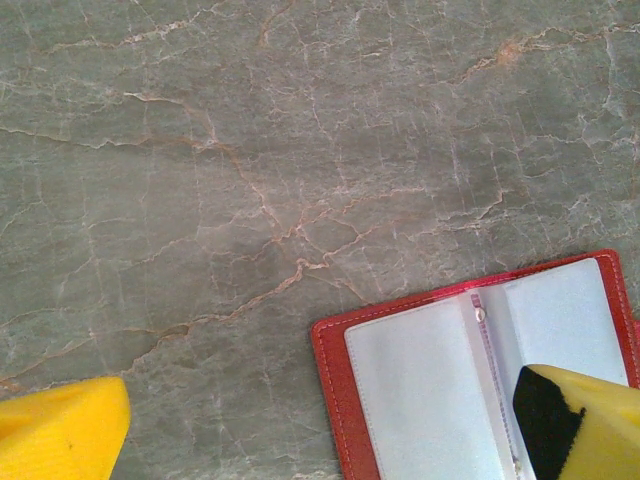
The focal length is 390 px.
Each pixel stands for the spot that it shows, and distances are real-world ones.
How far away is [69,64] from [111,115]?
27mm

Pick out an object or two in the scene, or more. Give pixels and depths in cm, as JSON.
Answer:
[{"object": "holder", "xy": [420, 389], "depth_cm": 17.3}]

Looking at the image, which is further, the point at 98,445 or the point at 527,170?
the point at 527,170

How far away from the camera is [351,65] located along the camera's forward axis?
18.4cm

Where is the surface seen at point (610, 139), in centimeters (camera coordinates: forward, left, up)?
(20.8, -15.8, 5.4)

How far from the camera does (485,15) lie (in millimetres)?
199

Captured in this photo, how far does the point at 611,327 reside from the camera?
191 mm

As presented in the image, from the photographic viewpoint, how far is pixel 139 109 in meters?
0.165

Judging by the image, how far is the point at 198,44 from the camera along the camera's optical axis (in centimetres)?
17.1

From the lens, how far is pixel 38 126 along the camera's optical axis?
15.8 centimetres

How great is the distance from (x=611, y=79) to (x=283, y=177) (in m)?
0.187

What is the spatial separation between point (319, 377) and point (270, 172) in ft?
0.304

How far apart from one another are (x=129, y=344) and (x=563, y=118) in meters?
0.235

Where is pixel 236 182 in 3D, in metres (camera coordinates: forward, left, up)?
(0.171, 0.034, 0.025)

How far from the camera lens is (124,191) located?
162 millimetres

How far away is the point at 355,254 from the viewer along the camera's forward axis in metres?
0.179

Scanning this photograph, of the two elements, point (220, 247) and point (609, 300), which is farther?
point (609, 300)
